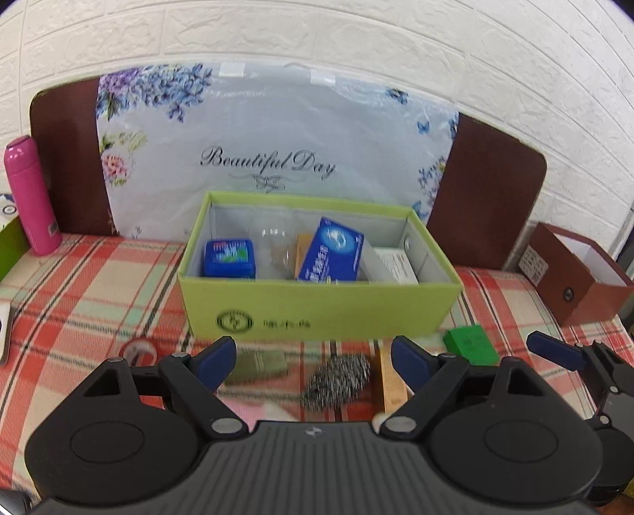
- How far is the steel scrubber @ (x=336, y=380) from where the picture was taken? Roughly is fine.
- Close to 24cm.
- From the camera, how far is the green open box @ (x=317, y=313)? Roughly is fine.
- About 27cm from the camera.
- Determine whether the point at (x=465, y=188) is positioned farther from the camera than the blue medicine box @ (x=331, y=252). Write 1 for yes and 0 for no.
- 1
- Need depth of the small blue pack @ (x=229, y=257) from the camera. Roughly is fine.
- It's 30cm away.
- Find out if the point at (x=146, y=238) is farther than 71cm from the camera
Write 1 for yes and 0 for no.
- 0
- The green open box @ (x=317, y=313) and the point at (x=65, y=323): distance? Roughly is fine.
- Around 30cm, point to point.
